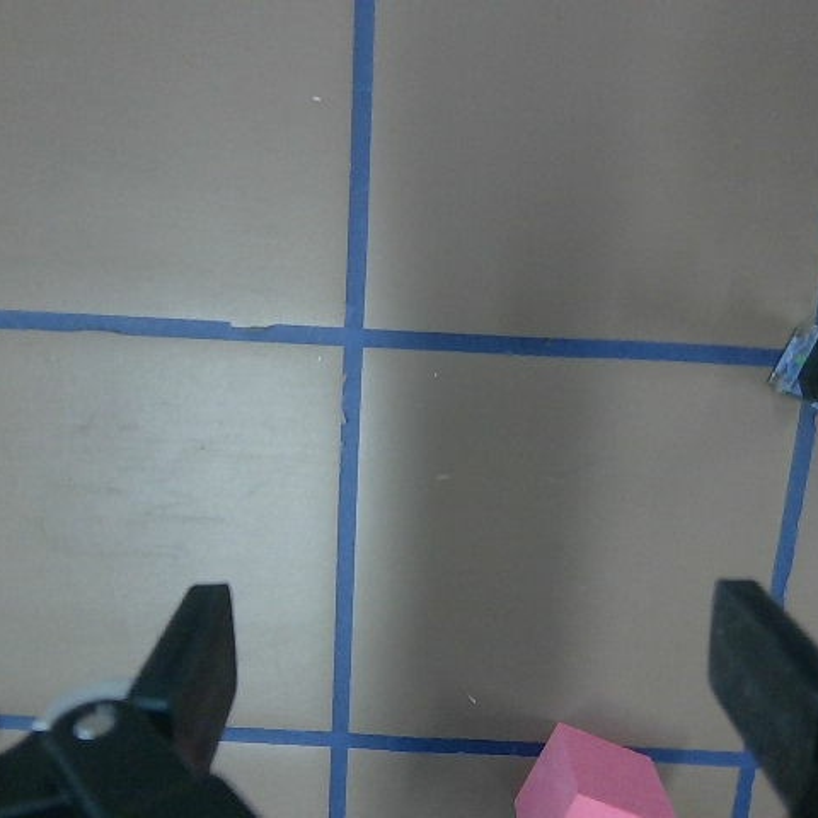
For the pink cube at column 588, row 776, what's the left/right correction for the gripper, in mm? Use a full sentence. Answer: The arm's lateral step to align the jaws with the pink cube at column 588, row 776 is 75 millimetres to the right.
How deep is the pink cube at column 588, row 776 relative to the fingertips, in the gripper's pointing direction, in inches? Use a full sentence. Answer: To be level with the pink cube at column 588, row 776, the gripper must still advance 8.8 inches.
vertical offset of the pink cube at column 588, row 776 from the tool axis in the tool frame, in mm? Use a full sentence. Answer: For the arm to point straight at the pink cube at column 588, row 776, its up/down shift in the gripper's frame is 206 millimetres down.
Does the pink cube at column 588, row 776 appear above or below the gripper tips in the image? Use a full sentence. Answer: The pink cube at column 588, row 776 appears below the gripper tips in the image.
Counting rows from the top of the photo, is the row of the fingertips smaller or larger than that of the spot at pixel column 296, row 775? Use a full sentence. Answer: The row number is smaller for the fingertips.
